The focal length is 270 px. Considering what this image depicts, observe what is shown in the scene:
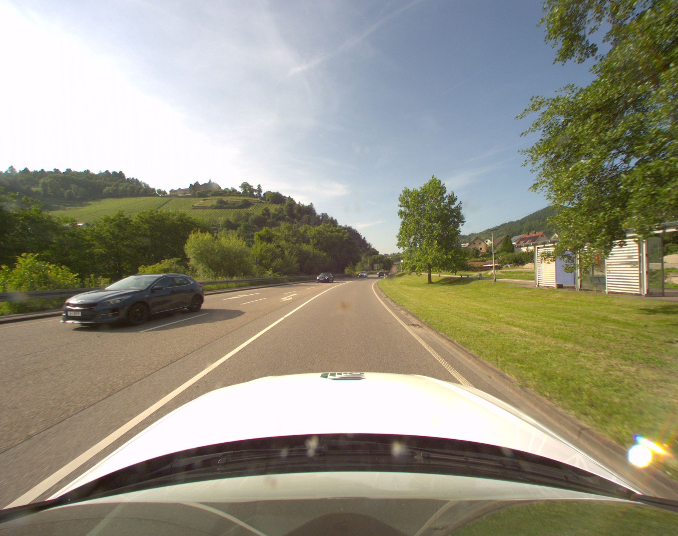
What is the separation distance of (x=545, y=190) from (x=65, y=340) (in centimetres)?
1124

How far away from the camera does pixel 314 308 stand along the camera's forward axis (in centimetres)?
1123

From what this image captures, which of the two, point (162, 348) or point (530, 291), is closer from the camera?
point (162, 348)

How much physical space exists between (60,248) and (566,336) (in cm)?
4313

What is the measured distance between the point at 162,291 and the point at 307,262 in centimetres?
3665

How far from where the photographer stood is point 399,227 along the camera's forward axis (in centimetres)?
3111

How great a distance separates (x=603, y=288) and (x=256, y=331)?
15796 mm

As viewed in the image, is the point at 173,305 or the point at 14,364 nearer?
the point at 14,364

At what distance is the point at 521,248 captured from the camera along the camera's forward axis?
59.8 feet

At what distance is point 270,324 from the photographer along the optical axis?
764 centimetres

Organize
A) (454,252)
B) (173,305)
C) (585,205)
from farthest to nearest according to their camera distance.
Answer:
1. (454,252)
2. (173,305)
3. (585,205)

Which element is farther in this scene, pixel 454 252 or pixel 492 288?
pixel 454 252

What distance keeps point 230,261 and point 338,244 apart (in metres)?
39.4

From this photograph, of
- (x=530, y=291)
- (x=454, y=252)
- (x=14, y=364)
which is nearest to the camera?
(x=14, y=364)

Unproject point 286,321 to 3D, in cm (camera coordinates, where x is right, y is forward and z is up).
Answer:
(-163, 830, -162)

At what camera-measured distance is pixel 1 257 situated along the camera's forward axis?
75.4ft

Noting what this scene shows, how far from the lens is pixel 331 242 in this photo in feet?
221

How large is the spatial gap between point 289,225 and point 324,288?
3833 cm

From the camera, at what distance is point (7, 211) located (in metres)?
24.6

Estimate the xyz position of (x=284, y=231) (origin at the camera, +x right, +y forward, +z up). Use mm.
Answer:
(-12384, 60497, 8049)

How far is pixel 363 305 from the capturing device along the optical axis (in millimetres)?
12286

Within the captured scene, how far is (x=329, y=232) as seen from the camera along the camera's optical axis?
6902 cm

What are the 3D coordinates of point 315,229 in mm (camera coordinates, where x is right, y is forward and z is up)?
(-5956, 67424, 9672)
